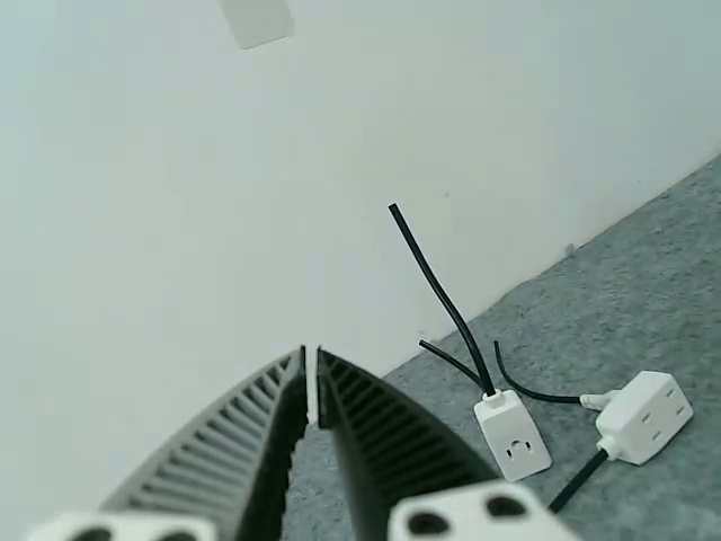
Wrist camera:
Operator: how far away is the small white plug at pixel (592, 397) from the camera in this shot
Use a full sentence.
Robot: From the viewpoint of this photo, the small white plug at pixel (592, 397) is 325mm away.
Operator: Not the pixel distance, the real one: how far is the white outlet block at pixel (644, 416) from the small white plug at pixel (592, 397)? Use a full sentence.
Robot: The distance of the white outlet block at pixel (644, 416) from the small white plug at pixel (592, 397) is about 48mm.
Operator: does pixel (612, 80) exceed 400mm in distance from the camera
Robot: yes
Operator: What's the depth to the cube outlet at pixel (513, 435)? Use a full sentence.
Robot: The cube outlet at pixel (513, 435) sits 300mm from the camera.
Operator: Give me the depth of the white outlet block at pixel (644, 416). Use a full sentence.
Robot: The photo places the white outlet block at pixel (644, 416) at a depth of 277mm.
Operator: I'd like to know which is nearer the camera: pixel (186, 160) or pixel (426, 458). Use a full sentence.
Robot: Of pixel (186, 160) and pixel (426, 458), the camera is closer to pixel (426, 458).
Operator: What distance is pixel (694, 88) from the camera at? Use a full sentence.
Robot: The photo places pixel (694, 88) at a depth of 607mm.
Operator: Looking at this photo, what's the depth of pixel (133, 415)? Use a full sentence.
Robot: Looking through the camera, pixel (133, 415) is about 446mm away.
